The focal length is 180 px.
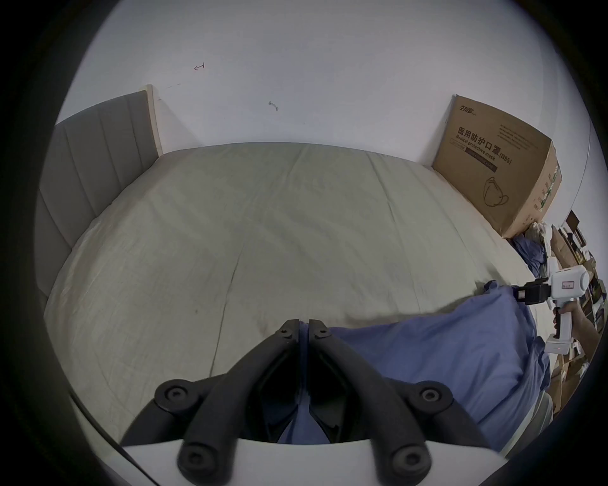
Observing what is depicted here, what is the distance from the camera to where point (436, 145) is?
2.482ft

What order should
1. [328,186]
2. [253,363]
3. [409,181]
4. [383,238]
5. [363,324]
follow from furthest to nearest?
[409,181], [328,186], [383,238], [363,324], [253,363]

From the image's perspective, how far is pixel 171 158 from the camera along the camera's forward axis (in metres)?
0.576

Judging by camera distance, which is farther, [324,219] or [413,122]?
[413,122]

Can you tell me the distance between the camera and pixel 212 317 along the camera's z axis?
191 mm

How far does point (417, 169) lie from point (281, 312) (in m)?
0.884

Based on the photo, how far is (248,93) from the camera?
0.559m

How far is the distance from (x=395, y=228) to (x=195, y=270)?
38.1 cm

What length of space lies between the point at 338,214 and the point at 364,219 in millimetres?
57

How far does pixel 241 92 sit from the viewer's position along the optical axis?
0.553 m

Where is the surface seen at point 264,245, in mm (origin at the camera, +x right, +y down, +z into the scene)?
(-64, 3, 282)

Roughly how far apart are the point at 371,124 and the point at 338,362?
937 mm

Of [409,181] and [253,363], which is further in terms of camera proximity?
[409,181]

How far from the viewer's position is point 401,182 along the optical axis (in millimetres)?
535

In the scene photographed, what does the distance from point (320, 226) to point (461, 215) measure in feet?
1.739

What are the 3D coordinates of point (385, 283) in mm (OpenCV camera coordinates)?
(123, 61, 252)

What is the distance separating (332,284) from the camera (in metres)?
0.244

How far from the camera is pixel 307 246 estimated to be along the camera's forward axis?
29.0 centimetres

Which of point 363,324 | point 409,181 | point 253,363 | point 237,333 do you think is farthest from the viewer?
point 409,181

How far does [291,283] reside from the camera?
9.42 inches

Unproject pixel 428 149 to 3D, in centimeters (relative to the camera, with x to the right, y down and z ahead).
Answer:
(71.4, -54.4, 78.0)

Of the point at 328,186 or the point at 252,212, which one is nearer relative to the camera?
the point at 252,212

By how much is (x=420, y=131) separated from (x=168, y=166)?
1191 mm
